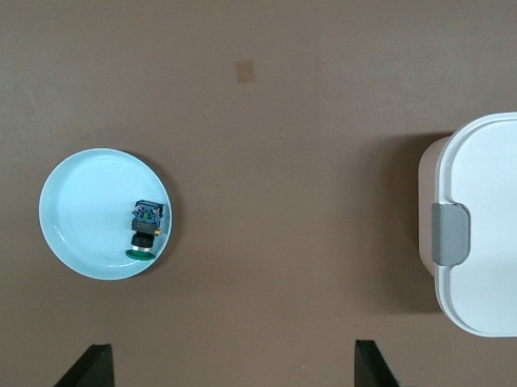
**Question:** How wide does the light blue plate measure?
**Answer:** That'd be about 18.7 cm.

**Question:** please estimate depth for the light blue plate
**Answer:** Depth: 57.9 cm.

